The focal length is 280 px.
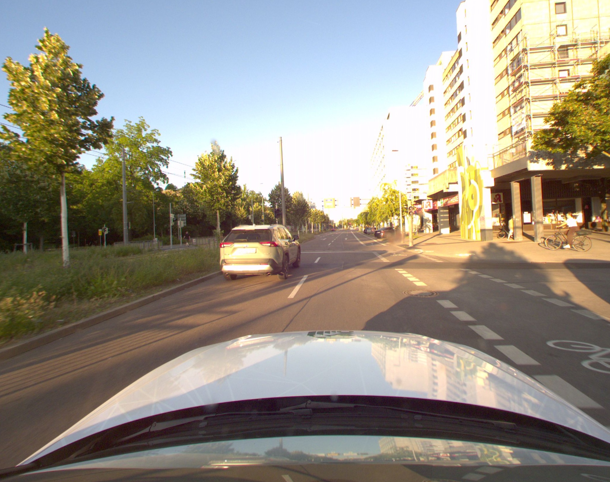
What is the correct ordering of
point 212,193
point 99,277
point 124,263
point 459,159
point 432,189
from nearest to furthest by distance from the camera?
1. point 99,277
2. point 124,263
3. point 212,193
4. point 459,159
5. point 432,189

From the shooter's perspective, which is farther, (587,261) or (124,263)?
(587,261)

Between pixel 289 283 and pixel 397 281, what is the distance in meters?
2.89

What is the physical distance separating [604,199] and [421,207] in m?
19.9

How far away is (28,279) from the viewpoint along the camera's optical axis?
562 centimetres

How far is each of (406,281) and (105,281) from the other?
713cm

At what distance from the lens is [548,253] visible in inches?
476

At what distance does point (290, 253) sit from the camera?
951 centimetres

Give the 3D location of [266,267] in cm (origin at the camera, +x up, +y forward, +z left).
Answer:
(-66, 750, 98)

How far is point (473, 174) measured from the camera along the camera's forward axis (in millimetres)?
21790

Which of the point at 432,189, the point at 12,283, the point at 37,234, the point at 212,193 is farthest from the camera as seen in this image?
the point at 37,234

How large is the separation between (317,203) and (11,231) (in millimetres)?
43460

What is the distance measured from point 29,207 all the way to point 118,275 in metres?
17.2

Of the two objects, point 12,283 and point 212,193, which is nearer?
point 12,283

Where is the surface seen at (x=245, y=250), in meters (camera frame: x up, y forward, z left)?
(-0.23, 7.69, 1.55)

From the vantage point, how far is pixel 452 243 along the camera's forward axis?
67.7ft

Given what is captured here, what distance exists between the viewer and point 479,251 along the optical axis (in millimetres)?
14739

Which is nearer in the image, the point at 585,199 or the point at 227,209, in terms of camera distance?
the point at 227,209

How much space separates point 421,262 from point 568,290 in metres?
5.70

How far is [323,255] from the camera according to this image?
16159 millimetres

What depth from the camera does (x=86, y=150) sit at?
332 inches

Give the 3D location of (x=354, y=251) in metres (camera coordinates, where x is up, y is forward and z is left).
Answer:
(-0.66, 18.13, -3.24)

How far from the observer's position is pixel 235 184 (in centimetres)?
1633
